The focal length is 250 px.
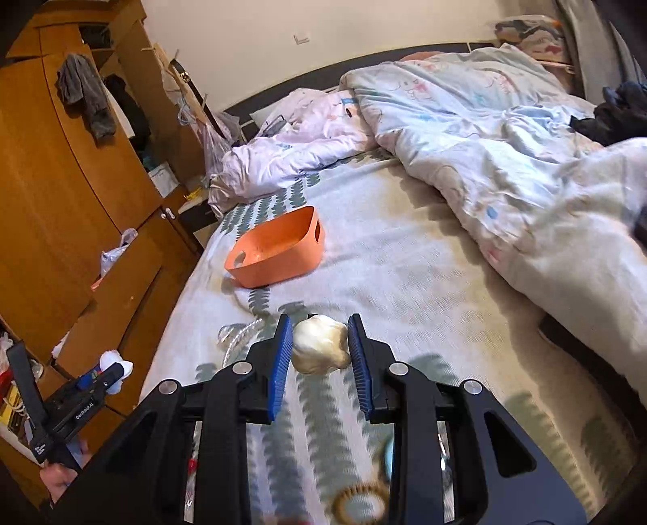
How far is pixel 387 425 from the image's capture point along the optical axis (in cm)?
19.8

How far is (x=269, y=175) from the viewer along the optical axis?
81.8cm

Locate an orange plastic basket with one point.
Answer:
(279, 252)

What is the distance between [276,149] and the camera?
2.818 feet

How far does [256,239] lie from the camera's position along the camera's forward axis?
0.562 m

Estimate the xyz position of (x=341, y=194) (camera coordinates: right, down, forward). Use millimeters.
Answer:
(57, -173, 654)

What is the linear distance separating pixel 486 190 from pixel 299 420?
0.419 metres

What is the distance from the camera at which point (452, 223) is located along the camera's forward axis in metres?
0.390

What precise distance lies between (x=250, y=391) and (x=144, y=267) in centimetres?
123.2

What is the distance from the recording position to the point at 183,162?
1553 mm

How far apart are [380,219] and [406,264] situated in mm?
159

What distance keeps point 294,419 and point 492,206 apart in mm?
390

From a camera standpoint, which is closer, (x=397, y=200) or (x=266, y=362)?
(x=266, y=362)

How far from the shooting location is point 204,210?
146.5 cm

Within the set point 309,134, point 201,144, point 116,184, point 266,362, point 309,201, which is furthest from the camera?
point 201,144

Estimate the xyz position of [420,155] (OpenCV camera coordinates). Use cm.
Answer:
(23.5, -24.2, 51.4)

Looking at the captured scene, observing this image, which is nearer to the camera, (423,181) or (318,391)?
(318,391)

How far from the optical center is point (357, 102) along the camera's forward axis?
2.923 feet
